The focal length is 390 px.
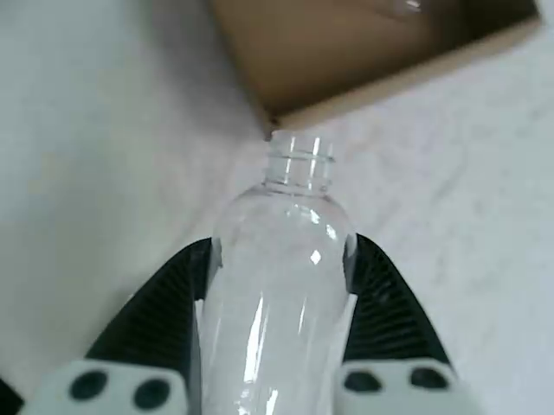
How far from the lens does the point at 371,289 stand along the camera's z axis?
11.7 centimetres

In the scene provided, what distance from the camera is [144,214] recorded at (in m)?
0.242

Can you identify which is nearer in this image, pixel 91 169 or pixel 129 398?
pixel 129 398

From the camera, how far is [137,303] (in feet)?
0.348

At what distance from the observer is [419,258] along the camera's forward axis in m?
0.269

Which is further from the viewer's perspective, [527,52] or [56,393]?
[527,52]

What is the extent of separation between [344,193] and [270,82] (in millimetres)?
87

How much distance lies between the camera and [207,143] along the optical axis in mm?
248

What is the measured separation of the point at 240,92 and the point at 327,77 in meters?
0.059

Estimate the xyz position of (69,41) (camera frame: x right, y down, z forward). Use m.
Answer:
(-0.131, -0.102, 0.238)

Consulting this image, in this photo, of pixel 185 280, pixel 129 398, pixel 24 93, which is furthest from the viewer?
pixel 24 93

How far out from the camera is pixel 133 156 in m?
0.242

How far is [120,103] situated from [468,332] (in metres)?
0.276

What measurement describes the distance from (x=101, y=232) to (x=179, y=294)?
149 millimetres

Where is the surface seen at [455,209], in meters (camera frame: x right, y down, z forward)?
(0.120, 0.001, 0.274)

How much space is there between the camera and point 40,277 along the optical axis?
233 millimetres

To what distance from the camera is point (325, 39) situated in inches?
10.22
